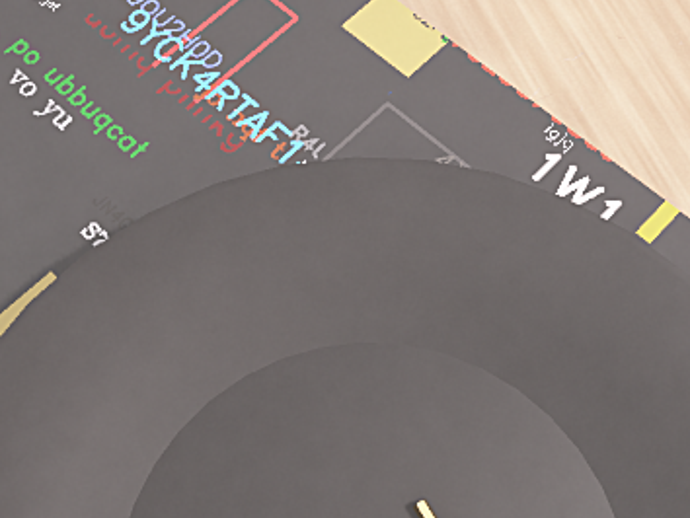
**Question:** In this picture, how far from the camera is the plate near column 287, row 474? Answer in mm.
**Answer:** 242

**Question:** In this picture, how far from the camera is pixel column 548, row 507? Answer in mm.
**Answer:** 237

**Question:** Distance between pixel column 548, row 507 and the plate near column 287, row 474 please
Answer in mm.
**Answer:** 76

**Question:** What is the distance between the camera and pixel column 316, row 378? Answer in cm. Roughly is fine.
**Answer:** 25

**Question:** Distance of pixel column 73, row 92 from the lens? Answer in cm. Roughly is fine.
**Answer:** 31

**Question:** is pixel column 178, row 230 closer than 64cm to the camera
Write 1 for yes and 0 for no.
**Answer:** 1

